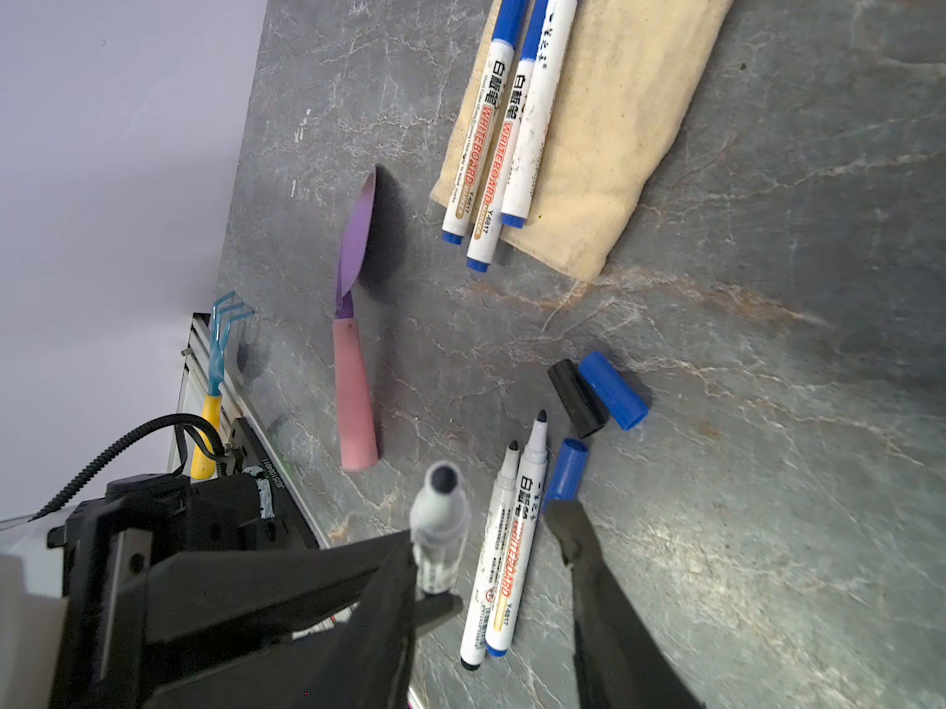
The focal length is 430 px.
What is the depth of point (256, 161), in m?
0.488
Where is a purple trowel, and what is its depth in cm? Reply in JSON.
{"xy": [356, 423], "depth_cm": 30.0}
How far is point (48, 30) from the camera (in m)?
0.416
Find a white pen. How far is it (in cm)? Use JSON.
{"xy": [492, 559], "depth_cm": 22.7}
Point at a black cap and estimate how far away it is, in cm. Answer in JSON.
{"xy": [584, 408], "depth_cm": 19.6}
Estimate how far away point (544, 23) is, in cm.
21.0
